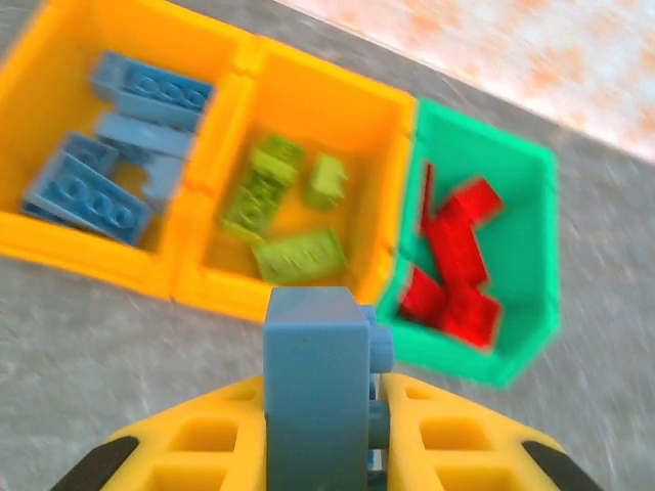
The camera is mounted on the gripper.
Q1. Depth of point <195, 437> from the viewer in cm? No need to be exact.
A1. 7 centimetres

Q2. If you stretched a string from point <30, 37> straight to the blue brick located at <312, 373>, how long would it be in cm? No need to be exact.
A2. 27 centimetres

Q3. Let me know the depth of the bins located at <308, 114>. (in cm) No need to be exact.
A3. 32 centimetres

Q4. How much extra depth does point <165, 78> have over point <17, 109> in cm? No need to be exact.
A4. 6 centimetres

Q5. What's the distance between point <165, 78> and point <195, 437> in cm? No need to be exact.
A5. 28 centimetres

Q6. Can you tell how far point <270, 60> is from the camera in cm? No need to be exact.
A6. 27 centimetres

